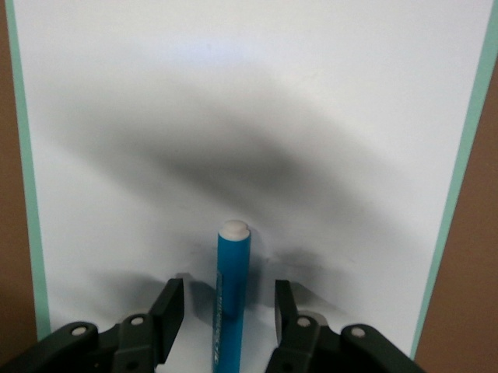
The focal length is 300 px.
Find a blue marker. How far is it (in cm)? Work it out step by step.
Location: (234, 236)
Endpoints: (216, 296), (244, 297)
Apparent size = √((244 - 216)² + (297 - 296)²) = 28 px
Actual size ≈ 1.5 cm
Depth = focal length · actual size / apparent size = 300 · 1.5 / 28 = 16.1 cm
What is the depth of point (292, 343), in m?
0.10
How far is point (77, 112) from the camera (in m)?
0.14
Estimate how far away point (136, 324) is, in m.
0.11
